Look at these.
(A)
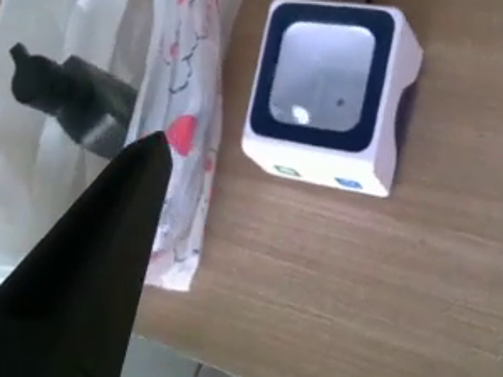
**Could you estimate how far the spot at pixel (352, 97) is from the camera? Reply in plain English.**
The camera is 33.0 centimetres from the spot at pixel (352, 97).

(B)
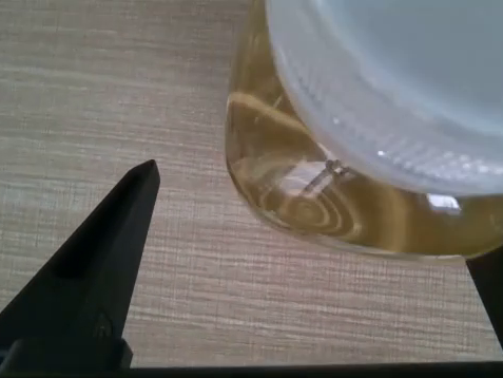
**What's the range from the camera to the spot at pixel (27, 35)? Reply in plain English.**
Close to 22.4 centimetres.

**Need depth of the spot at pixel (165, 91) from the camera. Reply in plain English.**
Around 20.7 centimetres.

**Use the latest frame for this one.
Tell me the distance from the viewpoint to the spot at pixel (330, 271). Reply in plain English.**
The spot at pixel (330, 271) sits about 18.3 centimetres away.

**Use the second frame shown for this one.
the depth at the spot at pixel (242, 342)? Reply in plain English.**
It's 18.5 centimetres away.

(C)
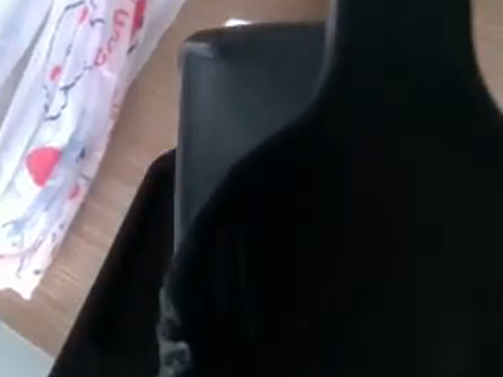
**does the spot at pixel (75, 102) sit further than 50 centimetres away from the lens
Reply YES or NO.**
NO

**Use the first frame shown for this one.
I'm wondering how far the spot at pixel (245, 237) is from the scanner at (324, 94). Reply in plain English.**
Somewhere around 12.4 centimetres.

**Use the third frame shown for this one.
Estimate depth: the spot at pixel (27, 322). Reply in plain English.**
Close to 42.8 centimetres.

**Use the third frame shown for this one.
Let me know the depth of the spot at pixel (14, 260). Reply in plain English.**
Looks like 40.7 centimetres.

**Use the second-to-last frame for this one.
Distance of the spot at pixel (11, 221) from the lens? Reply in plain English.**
Around 20.9 centimetres.

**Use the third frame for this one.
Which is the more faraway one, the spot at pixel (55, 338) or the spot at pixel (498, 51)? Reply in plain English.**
The spot at pixel (55, 338) is more distant.

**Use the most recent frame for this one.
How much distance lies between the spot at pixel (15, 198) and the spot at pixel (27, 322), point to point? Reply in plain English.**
It comes to 10.0 centimetres.

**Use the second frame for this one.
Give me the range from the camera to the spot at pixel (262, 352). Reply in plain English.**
Its depth is about 18.3 centimetres.

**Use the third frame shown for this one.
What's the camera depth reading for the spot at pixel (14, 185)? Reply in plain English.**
Close to 38.0 centimetres.

